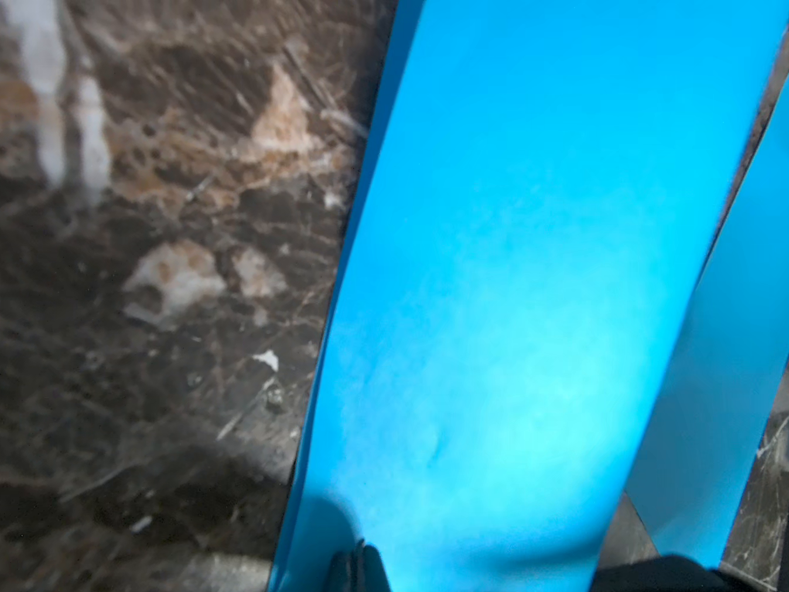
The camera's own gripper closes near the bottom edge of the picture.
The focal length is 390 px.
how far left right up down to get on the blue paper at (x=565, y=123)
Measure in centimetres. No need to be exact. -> 5 cm to the right and 9 cm up
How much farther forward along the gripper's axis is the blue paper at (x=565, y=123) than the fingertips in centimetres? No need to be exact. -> approx. 4 cm
